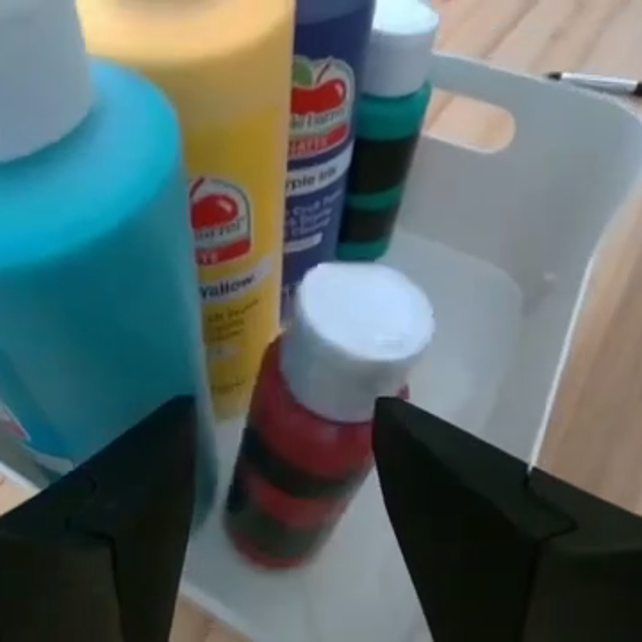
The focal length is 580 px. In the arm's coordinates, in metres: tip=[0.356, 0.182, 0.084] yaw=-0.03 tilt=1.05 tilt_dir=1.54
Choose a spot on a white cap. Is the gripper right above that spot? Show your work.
White cap: at (362, 325)
Spot straight below the gripper: (286, 460)
Gap right in the picture ~ 0.014 m
Gap up in the picture ~ 0.011 m
Picture right, in the arm's axes = (cos(yaw), sin(yaw)) = (cos(-0.03), sin(-0.03)) = (1.000, -0.030)
Picture up, in the arm's axes = (-sin(yaw), cos(yaw)) = (0.030, 1.000)
Move = gap right * picture right + gap up * picture up = 0.014 * (1.000, -0.030) + 0.011 * (0.030, 1.000) = (0.014, 0.011) m
Goal = tip + move = (0.356, 0.182) + (0.014, 0.011) = (0.370, 0.193) m
Length of the move = sqrt(0.014**2 + 0.011**2) = 0.018 m
Lined up (within 0.02 m)? 0.018 < 0.02, so yes
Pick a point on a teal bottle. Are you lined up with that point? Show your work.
Teal bottle: at (45, 268)
Spot straight below the gripper: (286, 460)
Gap right in the picture ~ -0.033 m
Gap up in the picture ~ -0.005 m (measured in the arm's xy plane; from this camera angle, the point appears above the landing spot)
Picture right, in the arm's axes = (cos(yaw), sin(yaw)) = (cos(-0.03), sin(-0.03)) = (1.000, -0.030)
Picture up, in the arm's axes = (-sin(yaw), cos(yaw)) = (0.030, 1.000)
Move = gap right * picture right + gap up * picture up = -0.033 * (1.000, -0.030) + (-0.005) * (0.030, 1.000) = (-0.033, -0.004) m
Goal = tip + move = (0.356, 0.182) + (-0.033, -0.004) = (0.323, 0.178) m
Length of the move = sqrt((-0.033)**2 + (-0.004)**2) = 0.033 m
Lined up (within 0.02 m)? 0.033 >= 0.02, so no
